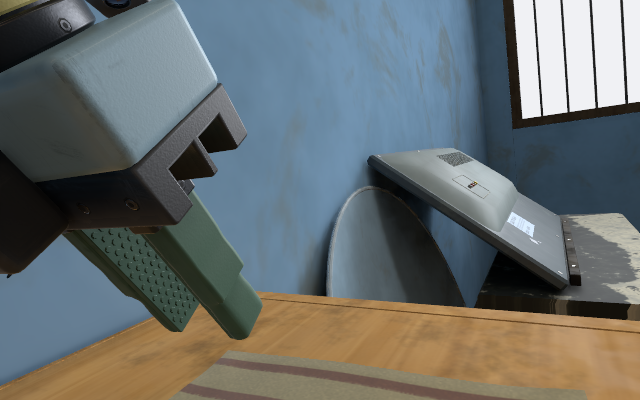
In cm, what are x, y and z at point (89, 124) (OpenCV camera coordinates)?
(-5.1, -1.7, 8.7)

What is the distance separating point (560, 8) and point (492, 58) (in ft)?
1.327

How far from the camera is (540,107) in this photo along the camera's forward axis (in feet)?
7.138

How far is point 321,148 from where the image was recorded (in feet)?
2.083

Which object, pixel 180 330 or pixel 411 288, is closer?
pixel 180 330

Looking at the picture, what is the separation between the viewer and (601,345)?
0.695ft

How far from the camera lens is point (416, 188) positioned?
73.2 cm

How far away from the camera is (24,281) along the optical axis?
272mm

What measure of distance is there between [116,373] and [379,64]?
2.628ft

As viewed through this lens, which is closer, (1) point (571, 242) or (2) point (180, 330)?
(2) point (180, 330)

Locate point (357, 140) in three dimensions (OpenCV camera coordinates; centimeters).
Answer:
(7.3, -11.5, 75.6)

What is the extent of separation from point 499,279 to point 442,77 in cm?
90.4

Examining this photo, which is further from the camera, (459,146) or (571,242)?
(459,146)

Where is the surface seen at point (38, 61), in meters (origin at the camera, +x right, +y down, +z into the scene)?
(-0.059, -0.029, 0.082)

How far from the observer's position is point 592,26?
2008 mm

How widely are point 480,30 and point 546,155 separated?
80.6cm

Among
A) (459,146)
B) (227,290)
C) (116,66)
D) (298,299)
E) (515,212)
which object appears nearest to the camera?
(116,66)

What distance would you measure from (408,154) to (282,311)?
0.567 metres

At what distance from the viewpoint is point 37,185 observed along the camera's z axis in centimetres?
11.3

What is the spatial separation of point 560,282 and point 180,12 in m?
0.703

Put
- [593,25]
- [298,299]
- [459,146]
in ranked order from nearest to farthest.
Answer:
1. [298,299]
2. [459,146]
3. [593,25]

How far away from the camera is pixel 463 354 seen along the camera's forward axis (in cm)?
22.0

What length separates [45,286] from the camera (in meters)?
0.283
